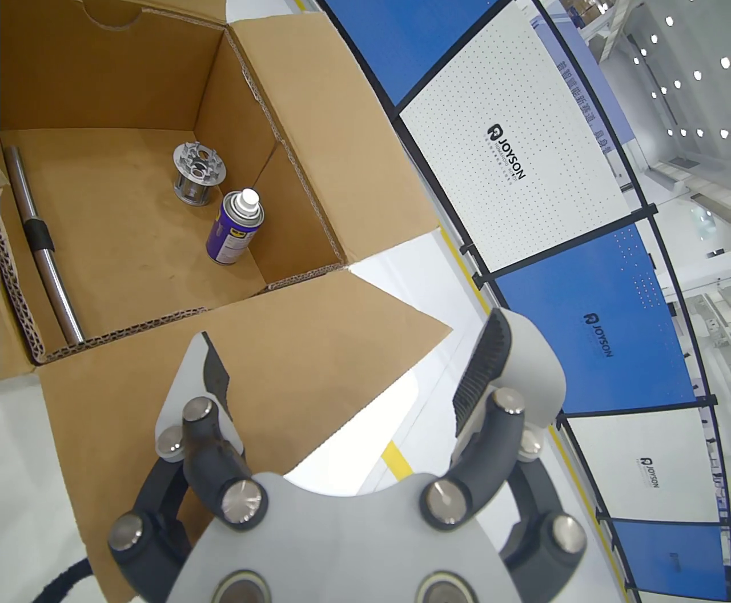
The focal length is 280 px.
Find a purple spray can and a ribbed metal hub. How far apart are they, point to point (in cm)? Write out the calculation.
Purple spray can: pixel (233, 227), depth ≈ 29.1 cm
Ribbed metal hub: pixel (197, 170), depth ≈ 31.7 cm
Difference in the image plane ≈ 9.5 cm
Depth difference = 31.7 − 29.1 = 2.6 cm
Total distance = √(difference in the image plane² + depth difference²) = √(9.5² + 2.6²) = 9.8 cm
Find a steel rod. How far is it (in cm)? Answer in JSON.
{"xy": [46, 257], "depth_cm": 24.1}
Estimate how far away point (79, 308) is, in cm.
26.2
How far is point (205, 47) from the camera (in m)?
0.283
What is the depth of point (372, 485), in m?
1.124
